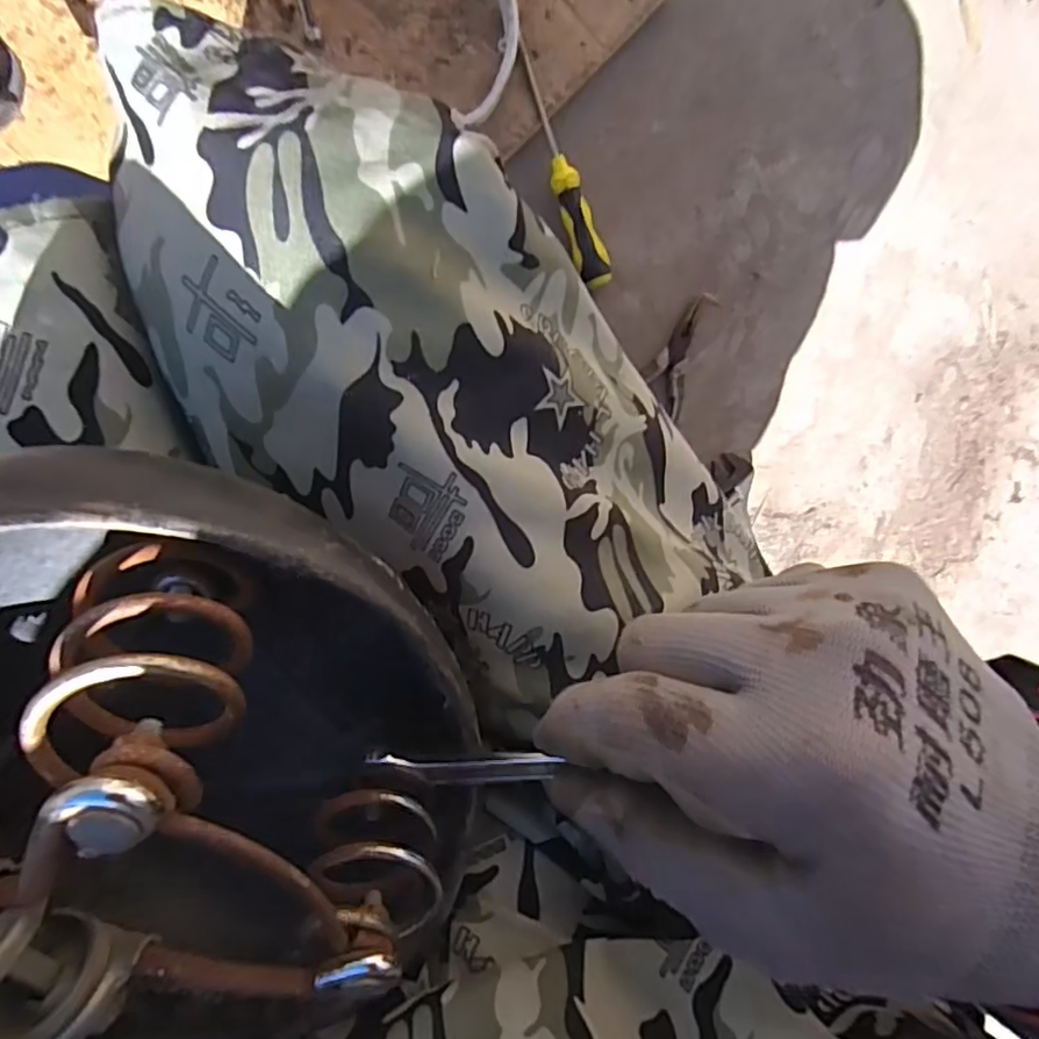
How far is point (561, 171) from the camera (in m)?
0.61
